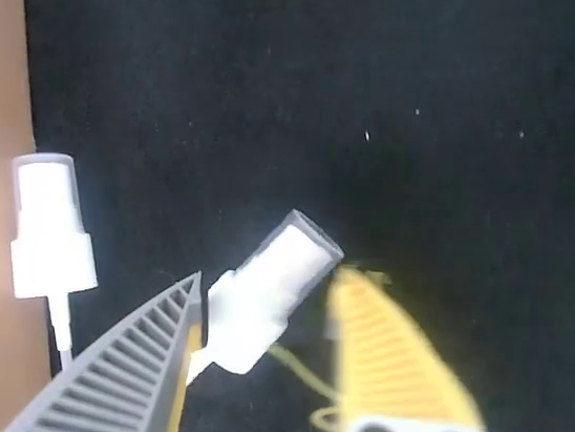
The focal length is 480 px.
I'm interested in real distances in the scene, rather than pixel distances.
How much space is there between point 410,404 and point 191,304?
5.4 cm

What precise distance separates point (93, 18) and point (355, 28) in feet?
0.290

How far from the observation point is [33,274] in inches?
5.06

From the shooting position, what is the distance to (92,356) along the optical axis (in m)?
0.094

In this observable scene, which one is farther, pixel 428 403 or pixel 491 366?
pixel 491 366

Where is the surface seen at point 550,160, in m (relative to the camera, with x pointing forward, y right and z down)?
(0.124, 0.065, -0.014)

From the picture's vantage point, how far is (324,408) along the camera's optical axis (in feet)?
0.451

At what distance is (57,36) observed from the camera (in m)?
0.161

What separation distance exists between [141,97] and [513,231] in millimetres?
117

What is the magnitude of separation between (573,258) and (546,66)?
0.157 ft

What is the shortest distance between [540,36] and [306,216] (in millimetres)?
74

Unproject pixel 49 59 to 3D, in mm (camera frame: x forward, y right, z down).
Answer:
(162, -82, -54)

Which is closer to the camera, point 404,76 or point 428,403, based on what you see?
point 428,403

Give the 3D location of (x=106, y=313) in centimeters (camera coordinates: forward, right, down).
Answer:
(15.6, -6.0, 3.3)

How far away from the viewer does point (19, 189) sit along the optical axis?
0.131 metres

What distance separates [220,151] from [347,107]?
0.040 metres

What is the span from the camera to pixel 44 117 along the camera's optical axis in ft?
0.532

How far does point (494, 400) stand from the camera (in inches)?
4.95

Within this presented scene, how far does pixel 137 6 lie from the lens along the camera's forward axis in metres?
0.156

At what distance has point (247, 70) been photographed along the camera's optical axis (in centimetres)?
14.5
